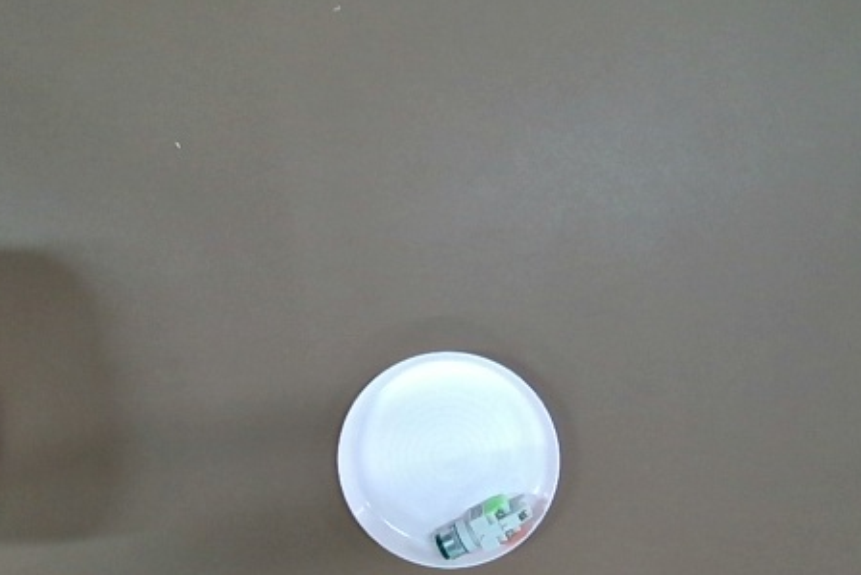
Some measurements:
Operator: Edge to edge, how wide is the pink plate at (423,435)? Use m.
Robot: 0.187 m, roughly.
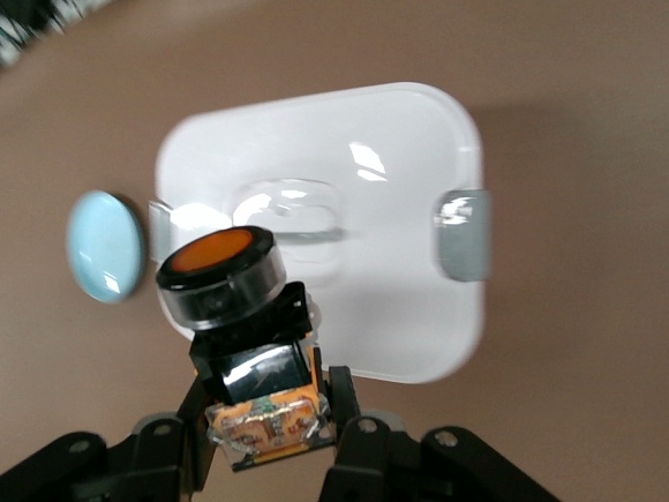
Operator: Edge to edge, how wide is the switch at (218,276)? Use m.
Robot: 0.037 m, roughly.
